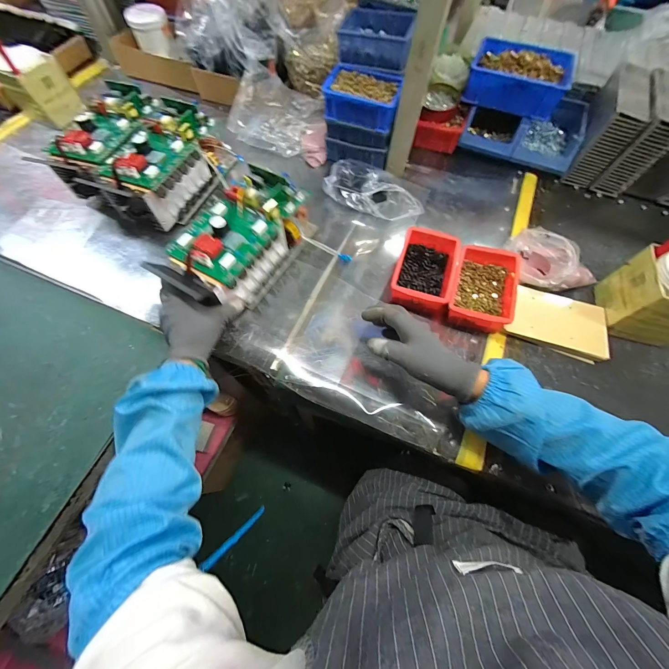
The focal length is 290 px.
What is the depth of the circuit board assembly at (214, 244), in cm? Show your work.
Edges: (182, 295), (298, 189)
Physical size ≈ 26.6 cm
Size in the image = √((298 − 182)² + (295 − 189)²) = 157 px
Depth = focal length × physical size ÷ size in the image = 290 × 26.6 ÷ 157 = 49.1 cm
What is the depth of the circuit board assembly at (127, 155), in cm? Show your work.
Edges: (77, 115), (205, 203)
Physical size ≈ 31.4 cm
Size in the image = √((205 − 77)² + (203 − 115)²) = 155 px
Depth = focal length × physical size ÷ size in the image = 290 × 31.4 ÷ 155 = 58.7 cm
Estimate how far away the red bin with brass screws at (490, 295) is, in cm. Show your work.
Edges: (491, 247), (478, 331)
Physical size ≈ 14.5 cm
Size in the image = √((491 − 478)² + (331 − 247)²) = 85 px
Depth = focal length × physical size ÷ size in the image = 290 × 14.5 ÷ 85 = 49.5 cm
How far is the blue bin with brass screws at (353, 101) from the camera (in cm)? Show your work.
Edges: (322, 87), (398, 105)
Physical size ≈ 15.7 cm
Size in the image = √((398 − 322)² + (105 − 87)²) = 78 px
Depth = focal length × physical size ÷ size in the image = 290 × 15.7 ÷ 78 = 58.4 cm
